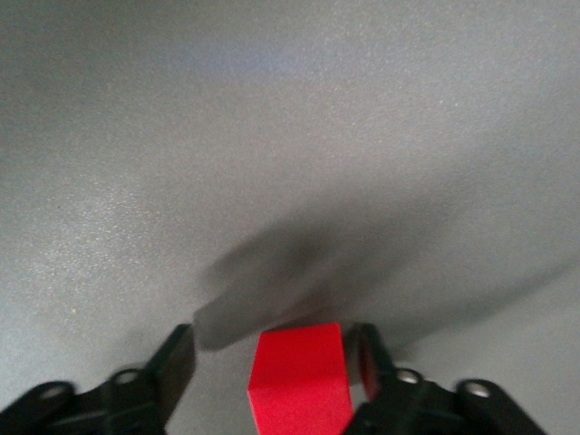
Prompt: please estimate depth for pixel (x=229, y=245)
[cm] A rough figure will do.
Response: 14 cm, roughly.

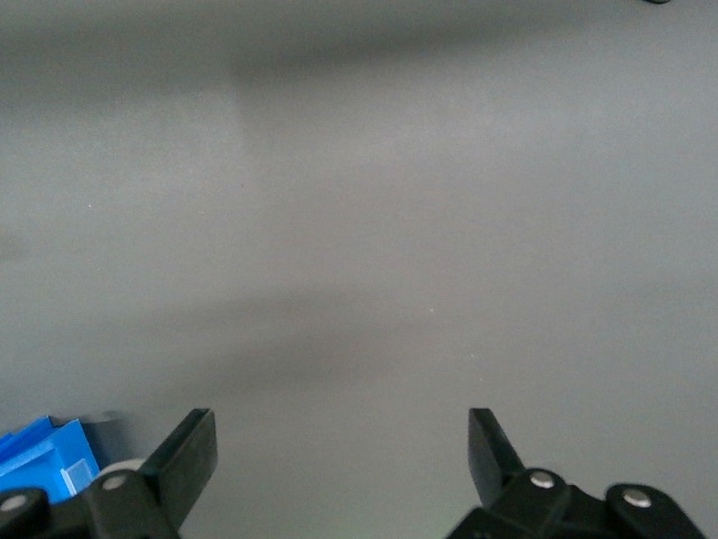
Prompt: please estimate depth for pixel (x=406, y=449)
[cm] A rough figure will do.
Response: 62 cm, roughly.

